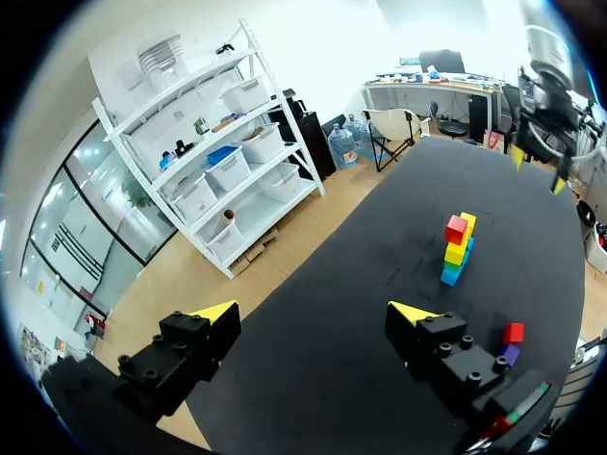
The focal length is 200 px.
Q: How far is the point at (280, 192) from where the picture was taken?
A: around 1.611 m
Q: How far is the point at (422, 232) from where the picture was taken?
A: around 0.386 m
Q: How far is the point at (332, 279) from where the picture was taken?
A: around 0.399 m
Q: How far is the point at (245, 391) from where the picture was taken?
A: around 0.279 m
